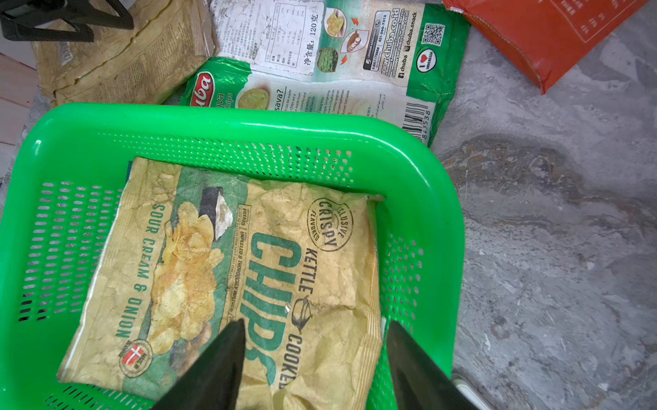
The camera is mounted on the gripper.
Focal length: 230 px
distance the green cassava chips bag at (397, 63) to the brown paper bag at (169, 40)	26.2 cm
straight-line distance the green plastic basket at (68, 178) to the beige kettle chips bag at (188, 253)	13.7 cm
